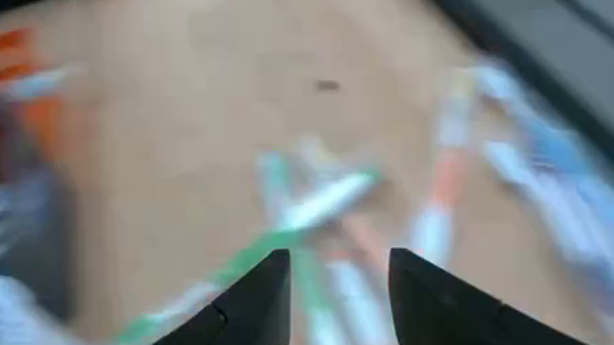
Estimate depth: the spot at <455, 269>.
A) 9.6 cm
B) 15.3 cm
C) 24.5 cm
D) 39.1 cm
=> C
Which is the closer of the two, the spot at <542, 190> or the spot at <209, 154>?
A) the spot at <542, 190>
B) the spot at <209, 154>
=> A
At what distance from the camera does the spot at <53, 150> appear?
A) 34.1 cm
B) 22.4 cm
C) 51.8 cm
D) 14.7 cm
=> A
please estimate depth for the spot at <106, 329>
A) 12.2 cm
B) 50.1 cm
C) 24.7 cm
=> C
